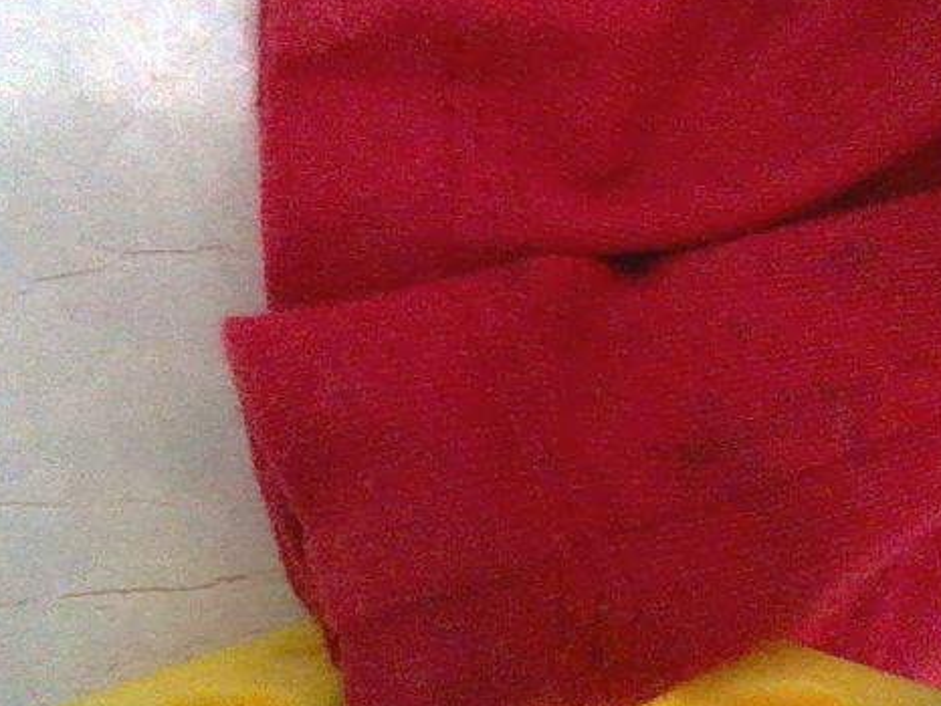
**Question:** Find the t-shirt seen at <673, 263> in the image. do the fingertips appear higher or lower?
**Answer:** Lower

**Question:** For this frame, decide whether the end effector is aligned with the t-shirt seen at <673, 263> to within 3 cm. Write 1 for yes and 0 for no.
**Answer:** 0

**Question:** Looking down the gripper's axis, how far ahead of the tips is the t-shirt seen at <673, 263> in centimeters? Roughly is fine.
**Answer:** Around 2 cm

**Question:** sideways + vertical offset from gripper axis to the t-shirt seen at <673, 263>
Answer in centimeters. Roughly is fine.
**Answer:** 2 cm right, then 4 cm up

